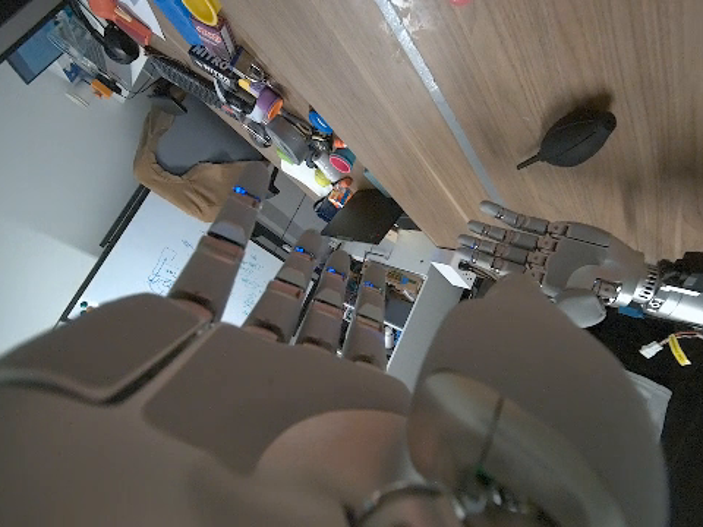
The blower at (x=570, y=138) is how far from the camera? It's 0.342 meters away.
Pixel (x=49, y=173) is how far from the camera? It's 1.754 meters away.
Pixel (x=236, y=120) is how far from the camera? It's 1.146 meters away.
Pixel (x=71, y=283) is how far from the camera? It's 1.841 meters away.
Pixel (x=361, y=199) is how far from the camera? It's 1.133 meters away.
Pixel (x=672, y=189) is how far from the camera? It's 0.371 meters away.
